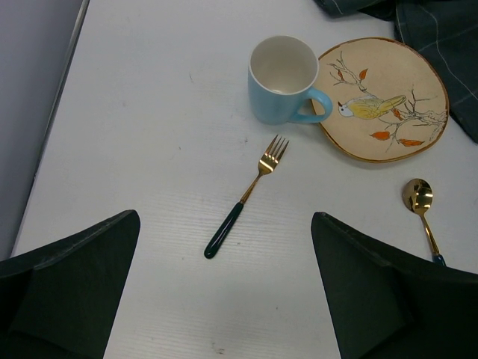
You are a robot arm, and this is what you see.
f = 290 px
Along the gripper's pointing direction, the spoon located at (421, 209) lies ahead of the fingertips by 13.6 cm.
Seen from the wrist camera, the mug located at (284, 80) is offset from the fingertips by 7.0 cm right.
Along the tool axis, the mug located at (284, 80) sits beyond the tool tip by 28.4 cm.
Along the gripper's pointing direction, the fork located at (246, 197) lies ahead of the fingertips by 15.4 cm.
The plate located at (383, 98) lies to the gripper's right.
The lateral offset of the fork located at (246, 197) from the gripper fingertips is 1.9 cm right.
